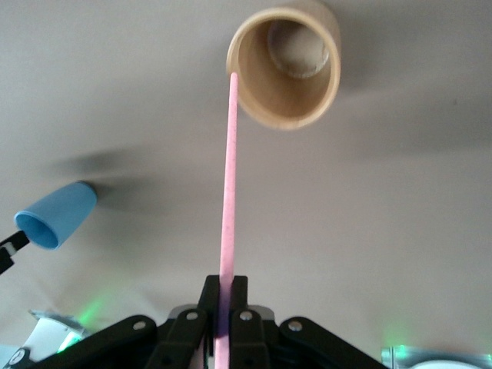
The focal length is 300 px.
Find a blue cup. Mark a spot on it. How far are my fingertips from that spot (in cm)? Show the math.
Where the fingertips would meet: pixel (228, 294), depth ≈ 16.4 cm
Blue cup: pixel (50, 221), depth ≈ 44.0 cm
Forward = object depth - fingertip depth = 44.0 - 16.4 = 27.6 cm
Right of the fingertips ≈ -28.4 cm
Down from the fingertips ≈ -0.7 cm
Total distance = √(forward² + right² + down²) = √(27.6² + (-28.4)² + (-0.7)²) = 39.6 cm
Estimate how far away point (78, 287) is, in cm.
75.5
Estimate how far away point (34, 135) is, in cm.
48.7
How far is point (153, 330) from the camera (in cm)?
11.0
